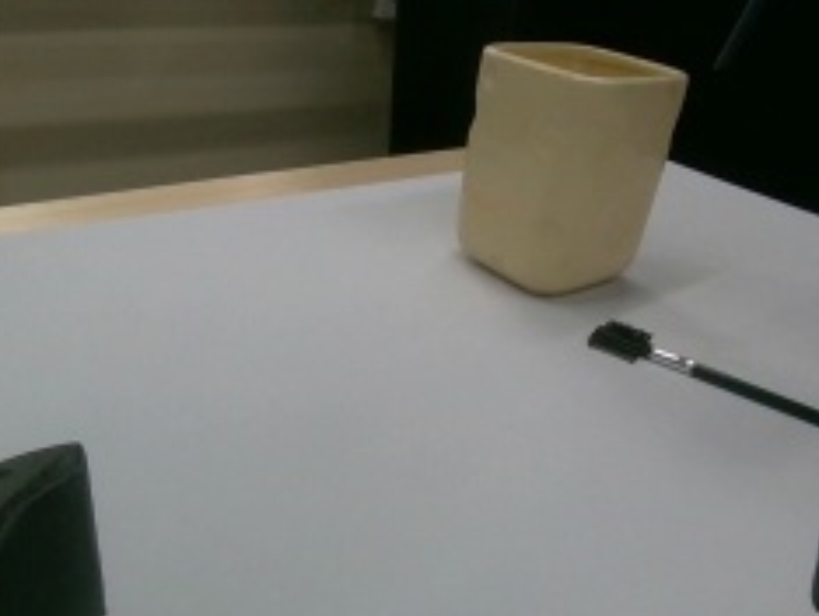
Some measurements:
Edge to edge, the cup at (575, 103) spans 10 cm.
